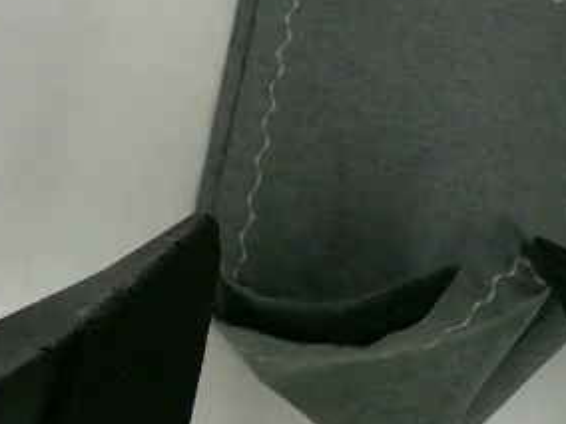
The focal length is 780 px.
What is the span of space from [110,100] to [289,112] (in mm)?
100

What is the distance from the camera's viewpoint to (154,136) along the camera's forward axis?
44.9 cm

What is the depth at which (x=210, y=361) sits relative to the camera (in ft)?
1.445

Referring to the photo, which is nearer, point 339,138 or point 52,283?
point 52,283

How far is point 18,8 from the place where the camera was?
44.1 cm

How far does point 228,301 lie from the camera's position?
1.457 ft

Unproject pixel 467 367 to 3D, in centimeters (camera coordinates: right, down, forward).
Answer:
(9.7, 8.1, 41.5)

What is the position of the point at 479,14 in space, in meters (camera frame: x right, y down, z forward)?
(0.130, -0.131, 0.501)

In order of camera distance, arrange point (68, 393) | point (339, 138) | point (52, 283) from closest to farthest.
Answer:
1. point (68, 393)
2. point (52, 283)
3. point (339, 138)

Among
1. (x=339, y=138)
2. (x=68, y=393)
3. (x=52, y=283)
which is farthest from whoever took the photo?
(x=339, y=138)

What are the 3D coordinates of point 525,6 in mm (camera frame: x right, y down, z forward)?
(165, -140, 509)

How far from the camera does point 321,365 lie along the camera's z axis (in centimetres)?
41.8

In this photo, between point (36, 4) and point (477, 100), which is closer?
point (36, 4)

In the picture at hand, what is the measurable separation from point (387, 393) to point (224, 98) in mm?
187

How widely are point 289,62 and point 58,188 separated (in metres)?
0.146

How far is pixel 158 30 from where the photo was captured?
456 mm

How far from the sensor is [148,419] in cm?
11.5

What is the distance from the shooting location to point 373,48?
481mm

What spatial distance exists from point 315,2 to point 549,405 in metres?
0.286

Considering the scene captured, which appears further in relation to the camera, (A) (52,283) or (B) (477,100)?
(B) (477,100)

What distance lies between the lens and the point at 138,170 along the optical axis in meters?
0.445

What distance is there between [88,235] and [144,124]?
6.7cm

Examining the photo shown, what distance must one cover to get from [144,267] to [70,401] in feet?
0.089
